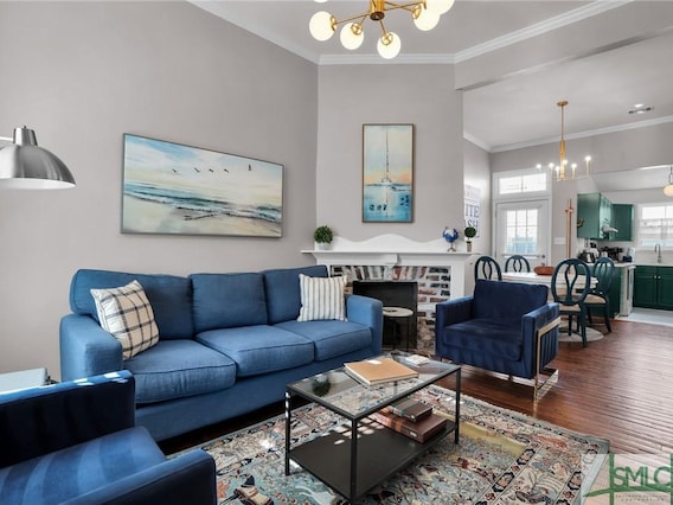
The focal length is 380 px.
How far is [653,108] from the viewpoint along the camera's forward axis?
197 inches

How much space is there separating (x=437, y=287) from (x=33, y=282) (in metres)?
3.40

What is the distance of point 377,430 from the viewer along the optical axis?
196cm

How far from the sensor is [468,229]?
3.80m

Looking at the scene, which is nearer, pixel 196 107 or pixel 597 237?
pixel 196 107

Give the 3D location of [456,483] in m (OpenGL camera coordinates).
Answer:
(0.55, -1.06, -1.76)

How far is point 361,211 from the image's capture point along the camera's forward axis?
3985mm

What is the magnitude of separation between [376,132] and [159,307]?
8.91 feet

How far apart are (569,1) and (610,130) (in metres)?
3.50

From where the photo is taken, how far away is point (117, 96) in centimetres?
257

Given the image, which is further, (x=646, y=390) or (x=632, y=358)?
(x=632, y=358)

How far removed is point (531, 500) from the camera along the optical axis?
166 cm

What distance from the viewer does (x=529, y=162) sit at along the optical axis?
6.58 metres

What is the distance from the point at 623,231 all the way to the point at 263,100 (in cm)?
722

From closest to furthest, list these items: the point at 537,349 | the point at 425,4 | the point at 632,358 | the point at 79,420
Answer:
the point at 79,420, the point at 425,4, the point at 537,349, the point at 632,358

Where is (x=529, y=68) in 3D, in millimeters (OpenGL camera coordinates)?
(1770, 1698, -3536)

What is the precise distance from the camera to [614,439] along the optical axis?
2.22 m

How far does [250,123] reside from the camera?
337 centimetres

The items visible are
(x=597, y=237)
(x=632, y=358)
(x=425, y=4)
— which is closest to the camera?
(x=425, y=4)

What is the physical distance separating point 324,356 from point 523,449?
1.25 metres

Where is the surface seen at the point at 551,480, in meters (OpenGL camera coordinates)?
(1.00, -1.07, -1.80)

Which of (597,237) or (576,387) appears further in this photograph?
(597,237)

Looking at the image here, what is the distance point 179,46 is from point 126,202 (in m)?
1.29
